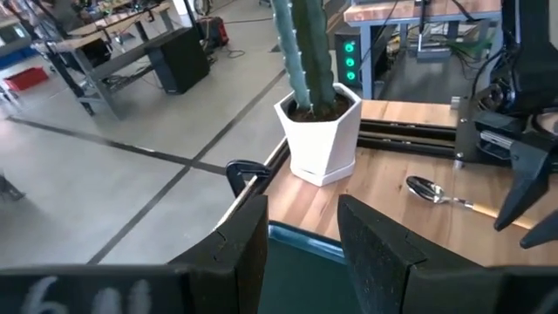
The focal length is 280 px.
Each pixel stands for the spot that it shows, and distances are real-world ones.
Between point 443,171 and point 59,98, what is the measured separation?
538.3cm

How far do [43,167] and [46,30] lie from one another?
4.797 feet

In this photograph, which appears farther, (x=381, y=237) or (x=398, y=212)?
(x=398, y=212)

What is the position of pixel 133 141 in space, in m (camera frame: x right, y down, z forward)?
(-1.446, -0.176, 2.764)

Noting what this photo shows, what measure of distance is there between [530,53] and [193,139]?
8.057 ft

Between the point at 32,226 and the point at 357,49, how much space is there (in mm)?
2784

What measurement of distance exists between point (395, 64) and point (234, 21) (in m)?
4.031

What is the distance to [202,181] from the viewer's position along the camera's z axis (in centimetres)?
205.4

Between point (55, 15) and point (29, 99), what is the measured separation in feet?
8.165

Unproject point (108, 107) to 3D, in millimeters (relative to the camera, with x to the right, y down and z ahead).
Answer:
(-2034, -613, 3309)

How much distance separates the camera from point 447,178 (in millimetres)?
467

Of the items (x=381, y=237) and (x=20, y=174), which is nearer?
(x=381, y=237)

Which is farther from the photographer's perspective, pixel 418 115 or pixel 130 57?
pixel 130 57

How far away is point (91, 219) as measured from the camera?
199.0cm

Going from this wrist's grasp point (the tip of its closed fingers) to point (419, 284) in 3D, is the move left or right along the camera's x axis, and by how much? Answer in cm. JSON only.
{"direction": "right", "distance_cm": 1.8}

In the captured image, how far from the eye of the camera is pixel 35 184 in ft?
8.333

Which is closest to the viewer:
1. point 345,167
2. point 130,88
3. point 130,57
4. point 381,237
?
point 381,237

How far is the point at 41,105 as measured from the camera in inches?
168.08

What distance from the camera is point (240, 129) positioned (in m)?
2.518

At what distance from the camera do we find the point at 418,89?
2.053 m

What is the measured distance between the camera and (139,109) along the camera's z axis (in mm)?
3349

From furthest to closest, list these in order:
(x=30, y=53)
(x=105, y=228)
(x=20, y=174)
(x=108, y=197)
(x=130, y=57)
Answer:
(x=30, y=53)
(x=130, y=57)
(x=20, y=174)
(x=108, y=197)
(x=105, y=228)

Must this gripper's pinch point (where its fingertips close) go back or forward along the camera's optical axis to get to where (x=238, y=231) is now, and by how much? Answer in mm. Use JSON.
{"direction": "back", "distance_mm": 35}

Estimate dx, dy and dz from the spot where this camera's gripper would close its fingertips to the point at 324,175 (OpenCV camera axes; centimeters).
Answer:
(6.7, 0.9, 39.1)

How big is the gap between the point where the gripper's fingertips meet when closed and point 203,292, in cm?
7.2

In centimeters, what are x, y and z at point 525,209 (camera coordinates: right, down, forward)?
(21.9, 4.5, 25.1)

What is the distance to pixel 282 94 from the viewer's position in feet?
9.480
